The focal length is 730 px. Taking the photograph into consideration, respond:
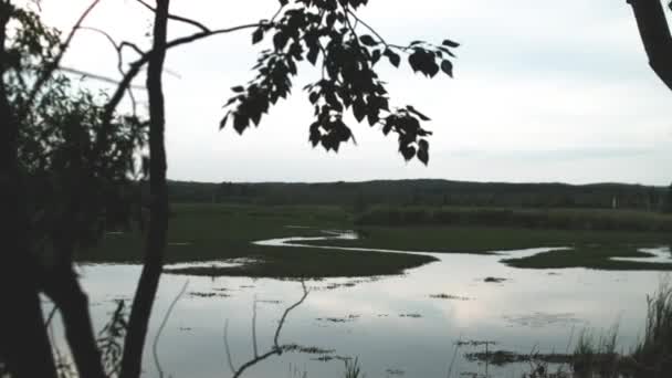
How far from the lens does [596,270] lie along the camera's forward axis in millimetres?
25312

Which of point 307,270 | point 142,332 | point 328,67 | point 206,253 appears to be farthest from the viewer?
point 206,253

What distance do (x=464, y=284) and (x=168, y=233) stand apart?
62.9 ft

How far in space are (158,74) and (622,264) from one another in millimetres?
26140

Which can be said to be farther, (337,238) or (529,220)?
(529,220)

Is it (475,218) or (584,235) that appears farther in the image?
(475,218)

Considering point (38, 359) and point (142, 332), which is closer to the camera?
point (38, 359)

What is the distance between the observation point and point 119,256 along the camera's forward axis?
25.5 metres

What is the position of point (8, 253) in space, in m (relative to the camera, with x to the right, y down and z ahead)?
(-0.93, 0.18, 2.06)

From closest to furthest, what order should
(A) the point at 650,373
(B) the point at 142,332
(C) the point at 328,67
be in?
(B) the point at 142,332
(C) the point at 328,67
(A) the point at 650,373

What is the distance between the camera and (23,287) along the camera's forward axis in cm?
212

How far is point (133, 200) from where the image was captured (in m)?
4.55

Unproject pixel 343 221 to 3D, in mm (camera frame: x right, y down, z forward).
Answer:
(533, 2421, 54094)

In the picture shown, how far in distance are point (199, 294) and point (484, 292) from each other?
7.48 meters

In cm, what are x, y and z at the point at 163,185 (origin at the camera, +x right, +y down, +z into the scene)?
(-76, -2, 319)

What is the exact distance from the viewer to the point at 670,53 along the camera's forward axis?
5152 millimetres

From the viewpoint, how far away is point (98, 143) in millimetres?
2479

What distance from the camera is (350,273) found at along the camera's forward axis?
22703 millimetres

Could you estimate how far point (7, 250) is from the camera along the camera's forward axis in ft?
6.78

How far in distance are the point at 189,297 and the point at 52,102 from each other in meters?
11.9

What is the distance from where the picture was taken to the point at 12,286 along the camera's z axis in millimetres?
2094

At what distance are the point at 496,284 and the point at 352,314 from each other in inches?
271

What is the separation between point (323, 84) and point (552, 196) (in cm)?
7092
